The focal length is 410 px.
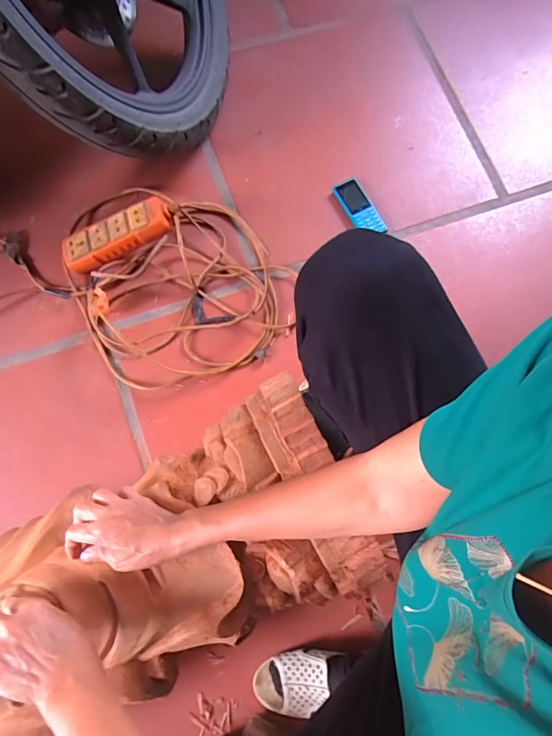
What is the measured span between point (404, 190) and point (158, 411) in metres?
0.630

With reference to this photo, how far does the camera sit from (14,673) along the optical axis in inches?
14.64

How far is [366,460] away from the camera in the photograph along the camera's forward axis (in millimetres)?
364

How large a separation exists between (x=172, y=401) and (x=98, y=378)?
131 mm

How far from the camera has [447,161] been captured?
858 millimetres

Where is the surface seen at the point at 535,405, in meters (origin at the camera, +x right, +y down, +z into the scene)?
(0.144, 0.022, 0.214)

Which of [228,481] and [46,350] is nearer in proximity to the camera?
[228,481]

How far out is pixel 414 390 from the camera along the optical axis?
1.060ft

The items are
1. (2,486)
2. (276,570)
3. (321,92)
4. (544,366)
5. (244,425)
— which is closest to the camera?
(544,366)

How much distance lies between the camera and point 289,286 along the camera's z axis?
758 mm

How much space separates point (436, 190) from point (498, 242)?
0.161 m

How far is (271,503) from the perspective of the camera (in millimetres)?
395

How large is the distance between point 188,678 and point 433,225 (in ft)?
2.925

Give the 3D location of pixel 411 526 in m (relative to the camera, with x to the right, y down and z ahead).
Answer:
(0.123, 0.144, 0.348)

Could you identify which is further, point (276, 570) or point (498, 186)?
point (498, 186)

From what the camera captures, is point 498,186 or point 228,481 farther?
point 498,186

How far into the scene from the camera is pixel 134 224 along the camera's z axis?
71.7 cm

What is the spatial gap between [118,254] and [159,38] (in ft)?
1.294

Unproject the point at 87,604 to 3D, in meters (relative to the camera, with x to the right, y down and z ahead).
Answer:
(-0.212, 0.271, 0.459)

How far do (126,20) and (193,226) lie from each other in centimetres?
34.3

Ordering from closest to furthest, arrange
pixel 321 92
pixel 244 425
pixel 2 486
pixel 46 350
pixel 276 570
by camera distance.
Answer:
pixel 276 570
pixel 244 425
pixel 2 486
pixel 46 350
pixel 321 92

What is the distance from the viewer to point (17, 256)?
2.565 feet

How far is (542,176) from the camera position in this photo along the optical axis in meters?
0.831
